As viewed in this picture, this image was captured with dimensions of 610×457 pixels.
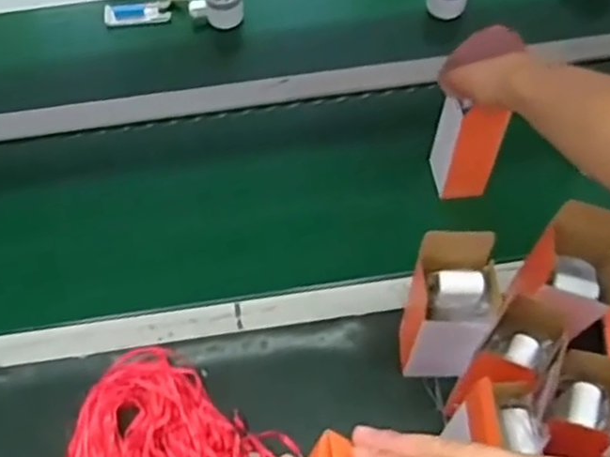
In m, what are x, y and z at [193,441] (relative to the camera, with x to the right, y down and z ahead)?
(-0.122, 0.227, 0.760)

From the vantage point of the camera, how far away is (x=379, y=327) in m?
0.852

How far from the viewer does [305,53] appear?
1150 mm

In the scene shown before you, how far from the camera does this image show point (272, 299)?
86.5 cm

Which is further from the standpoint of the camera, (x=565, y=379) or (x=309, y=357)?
(x=309, y=357)

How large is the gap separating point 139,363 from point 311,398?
7.80 inches

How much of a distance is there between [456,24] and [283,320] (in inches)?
23.50

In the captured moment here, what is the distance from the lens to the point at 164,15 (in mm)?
1083

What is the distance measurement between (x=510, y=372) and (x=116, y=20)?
80.6cm

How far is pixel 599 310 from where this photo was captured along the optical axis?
2.228ft

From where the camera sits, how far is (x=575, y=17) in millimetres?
1185

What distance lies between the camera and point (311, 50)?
115.0cm

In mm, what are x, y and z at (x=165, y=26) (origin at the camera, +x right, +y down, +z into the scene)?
(-229, -332, 1103)

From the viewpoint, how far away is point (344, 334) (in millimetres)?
838

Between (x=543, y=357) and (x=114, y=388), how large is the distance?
44.1 centimetres

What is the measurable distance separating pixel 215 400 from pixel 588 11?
89.0 centimetres

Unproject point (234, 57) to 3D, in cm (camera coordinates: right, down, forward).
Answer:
(-12.0, -28.7, 114.1)

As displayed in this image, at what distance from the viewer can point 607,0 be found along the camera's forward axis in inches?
46.84

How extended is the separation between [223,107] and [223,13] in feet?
0.573
